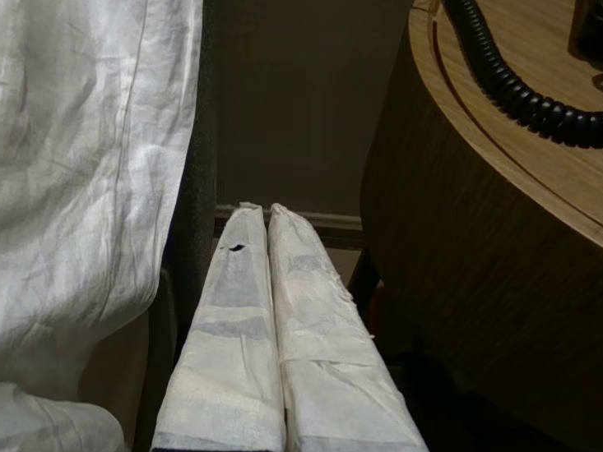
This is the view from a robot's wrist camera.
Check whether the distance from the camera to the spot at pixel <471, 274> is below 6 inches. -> No.
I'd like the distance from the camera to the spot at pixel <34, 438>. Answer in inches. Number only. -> 7.7
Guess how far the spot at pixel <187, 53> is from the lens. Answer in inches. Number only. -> 11.6
